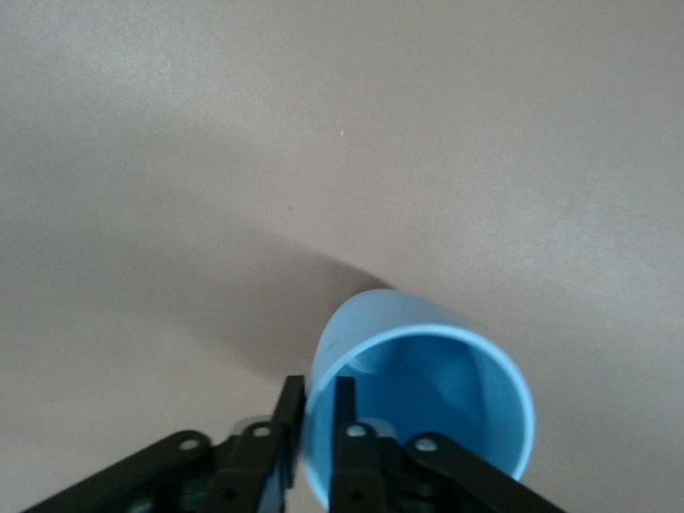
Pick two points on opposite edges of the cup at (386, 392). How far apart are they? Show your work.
True span ~ 7.0 cm
Edges: (306, 405), (519, 372)
Span in the image = sqrt((519 - 306)**2 + (405 - 372)**2) = 216 px
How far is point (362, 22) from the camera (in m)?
0.20
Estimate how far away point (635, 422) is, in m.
0.24
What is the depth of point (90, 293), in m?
0.23
